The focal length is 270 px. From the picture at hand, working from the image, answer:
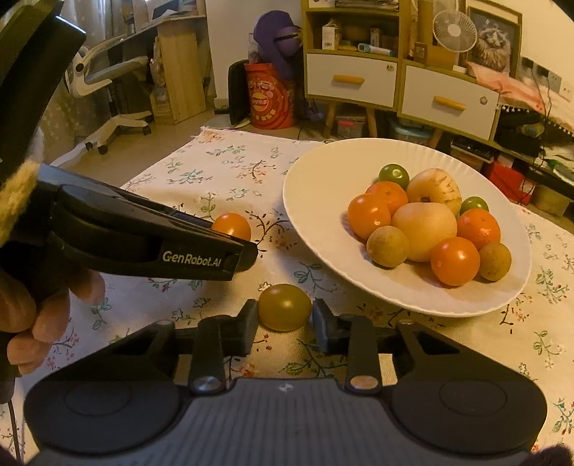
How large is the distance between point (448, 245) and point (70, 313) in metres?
0.279

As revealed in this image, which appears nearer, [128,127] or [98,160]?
[98,160]

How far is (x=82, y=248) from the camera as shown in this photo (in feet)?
0.209

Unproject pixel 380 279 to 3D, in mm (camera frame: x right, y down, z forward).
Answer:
(54, 20, 143)

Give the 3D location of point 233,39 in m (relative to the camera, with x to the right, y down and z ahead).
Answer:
(-0.300, -1.186, 1.193)

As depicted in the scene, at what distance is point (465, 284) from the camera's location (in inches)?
5.54

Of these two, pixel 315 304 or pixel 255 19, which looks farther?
pixel 255 19

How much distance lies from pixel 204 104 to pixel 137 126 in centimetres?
47.8

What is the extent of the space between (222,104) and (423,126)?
1.224 metres

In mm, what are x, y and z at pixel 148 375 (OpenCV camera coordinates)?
(-34, 33, 54)

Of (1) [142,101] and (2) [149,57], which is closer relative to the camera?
(2) [149,57]

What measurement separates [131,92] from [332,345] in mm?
2050

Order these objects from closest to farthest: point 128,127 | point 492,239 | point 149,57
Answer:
point 492,239 → point 149,57 → point 128,127

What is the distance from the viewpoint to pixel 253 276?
19.0cm

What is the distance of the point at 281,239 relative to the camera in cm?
20.9

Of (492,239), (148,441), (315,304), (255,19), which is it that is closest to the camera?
(148,441)

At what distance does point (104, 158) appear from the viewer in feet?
4.055

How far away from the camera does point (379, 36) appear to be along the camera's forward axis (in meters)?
0.773

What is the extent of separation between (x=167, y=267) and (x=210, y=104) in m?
1.852

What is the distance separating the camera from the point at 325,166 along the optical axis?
0.231 metres

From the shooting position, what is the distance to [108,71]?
3.385 ft

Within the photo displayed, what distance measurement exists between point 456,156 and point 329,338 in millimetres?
1071

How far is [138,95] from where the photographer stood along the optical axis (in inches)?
57.25
